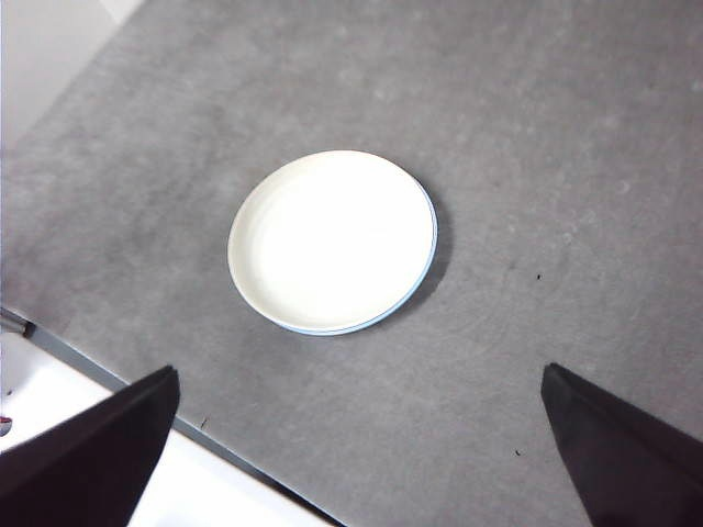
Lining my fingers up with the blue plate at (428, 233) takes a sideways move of 64 millimetres right.
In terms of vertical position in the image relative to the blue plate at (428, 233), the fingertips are further down.
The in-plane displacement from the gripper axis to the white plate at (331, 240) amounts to 30 millimetres left and 89 millimetres down.
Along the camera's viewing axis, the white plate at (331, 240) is 501 millimetres out.
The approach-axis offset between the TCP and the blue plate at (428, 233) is 339 millimetres.
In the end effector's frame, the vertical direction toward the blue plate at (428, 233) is down.
